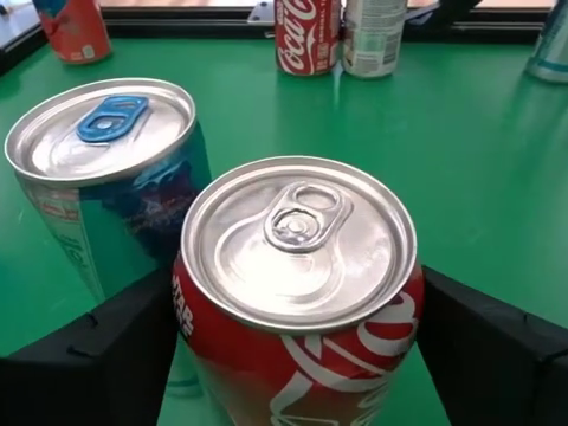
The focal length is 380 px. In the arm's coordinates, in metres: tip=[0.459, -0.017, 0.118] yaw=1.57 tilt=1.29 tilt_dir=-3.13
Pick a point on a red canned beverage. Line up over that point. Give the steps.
Red canned beverage: at (298, 278)
Where the gripper would land: (294, 284)
Error right in the image ~ -0.001 m
Error up in the image ~ -0.019 m
Image right, in the arm's axes = (cos(yaw), sin(yaw)) = (cos(1.57), sin(1.57)) = (0.001, 1.000)
Image up, in the arm's axes = (-sin(yaw), cos(yaw)) = (-1.000, 0.001)
Move = error right * image right + error up * image up = -0.001 * (0.001, 1.000) + (-0.019) * (-1.000, 0.001) = (0.019, -0.001) m
Target = tip + move = (0.459, -0.017) + (0.019, -0.001) = (0.478, -0.018) m
Length of the move = sqrt(0.019**2 + (-0.001)**2) = 0.019 m
Lined up before moving (within 0.02 m)? 0.019 < 0.02, so yes
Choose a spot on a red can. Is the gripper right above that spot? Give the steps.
Red can: at (307, 27)
Where the gripper would land: (294, 284)
Error right in the image ~ 0.035 m
Error up in the image ~ 0.326 m
Image right, in the arm's axes = (cos(yaw), sin(yaw)) = (cos(1.57), sin(1.57)) = (0.001, 1.000)
Image up, in the arm's axes = (-sin(yaw), cos(yaw)) = (-1.000, 0.001)
Move = error right * image right + error up * image up = 0.035 * (0.001, 1.000) + 0.326 * (-1.000, 0.001) = (-0.326, 0.035) m
Target = tip + move = (0.459, -0.017) + (-0.326, 0.035) = (0.133, 0.018) m
Length of the move = sqrt((-0.326)**2 + 0.035**2) = 0.328 m
Lined up (within 0.02 m)? 0.328 >= 0.02, so no
